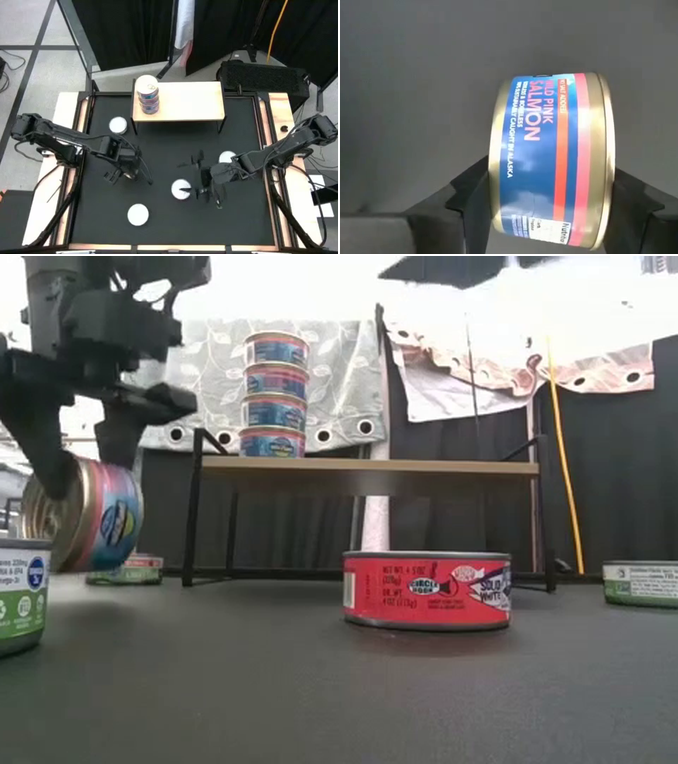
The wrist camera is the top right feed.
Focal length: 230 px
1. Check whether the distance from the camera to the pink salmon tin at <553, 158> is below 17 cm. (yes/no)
Yes.
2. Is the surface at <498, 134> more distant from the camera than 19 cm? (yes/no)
No.
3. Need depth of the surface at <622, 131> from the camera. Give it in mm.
Around 170 mm.
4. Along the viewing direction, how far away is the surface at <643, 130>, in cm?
Close to 16.7 cm.
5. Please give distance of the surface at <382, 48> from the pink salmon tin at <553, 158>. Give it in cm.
About 17.2 cm.
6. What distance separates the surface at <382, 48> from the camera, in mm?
Looks like 184 mm.
